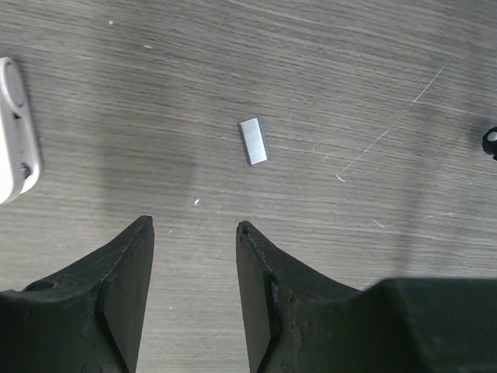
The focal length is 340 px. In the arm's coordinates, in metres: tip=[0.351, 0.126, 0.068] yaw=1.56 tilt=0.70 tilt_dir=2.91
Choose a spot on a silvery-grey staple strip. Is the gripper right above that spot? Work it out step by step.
Silvery-grey staple strip: pixel (251, 130)
Spot straight below the gripper: (178, 197)
Error right in the picture ≈ 0.043 m
Error up in the picture ≈ 0.040 m
Picture right, in the arm's axes = (cos(yaw), sin(yaw)) = (cos(1.56), sin(1.56)) = (0.011, 1.000)
Picture up, in the arm's axes = (-sin(yaw), cos(yaw)) = (-1.000, 0.011)
Move = error right * picture right + error up * picture up = 0.043 * (0.011, 1.000) + 0.040 * (-1.000, 0.011) = (-0.040, 0.043) m
Target = tip + move = (0.351, 0.126) + (-0.040, 0.043) = (0.311, 0.169) m
Length of the move = sqrt((-0.040)^2 + 0.043^2) = 0.059 m
Lined up (within 0.02 m)? 0.059 >= 0.02, so no
